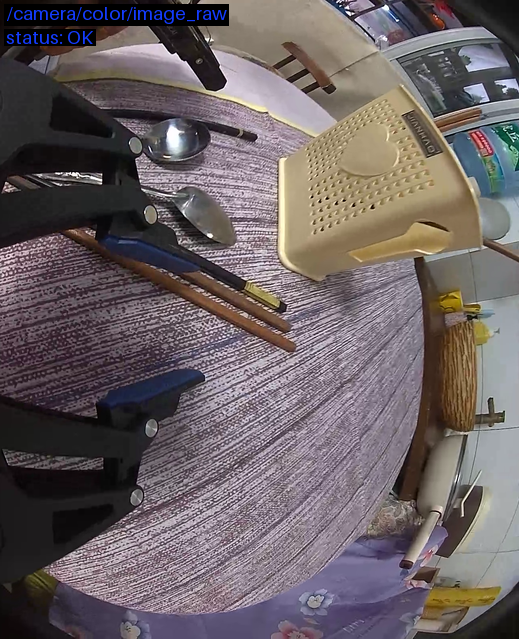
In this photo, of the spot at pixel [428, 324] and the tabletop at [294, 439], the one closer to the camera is the tabletop at [294, 439].
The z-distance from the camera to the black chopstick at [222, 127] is seventeen centimetres.
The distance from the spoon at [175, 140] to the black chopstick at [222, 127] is seven centimetres.
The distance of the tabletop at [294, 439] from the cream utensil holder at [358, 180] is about twenty centimetres.
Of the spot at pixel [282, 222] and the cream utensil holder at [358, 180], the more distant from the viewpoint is the spot at pixel [282, 222].
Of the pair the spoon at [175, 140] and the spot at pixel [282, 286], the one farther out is the spot at pixel [282, 286].
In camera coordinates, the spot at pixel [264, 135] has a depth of twenty-one centimetres.
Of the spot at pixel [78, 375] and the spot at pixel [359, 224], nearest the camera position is the spot at pixel [78, 375].
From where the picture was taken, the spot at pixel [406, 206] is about eleven centimetres away.
